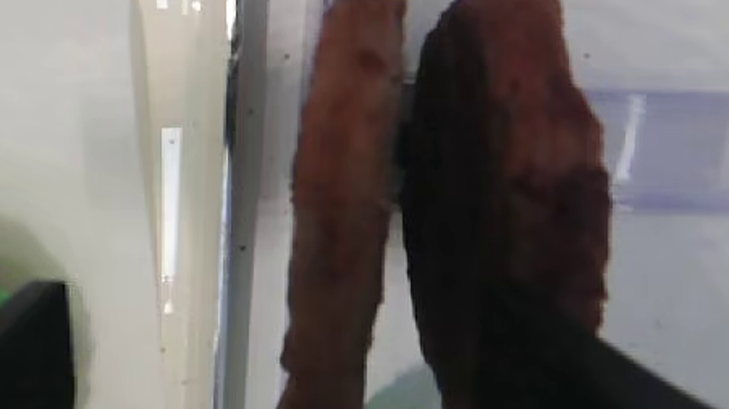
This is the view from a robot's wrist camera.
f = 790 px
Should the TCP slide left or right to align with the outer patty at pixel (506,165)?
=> Right, as far as I can tell.
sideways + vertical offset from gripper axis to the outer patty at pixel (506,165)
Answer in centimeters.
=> Shift 3.7 centimeters right and 2.3 centimeters up.
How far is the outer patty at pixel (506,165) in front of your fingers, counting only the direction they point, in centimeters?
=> About 1.1 centimeters.
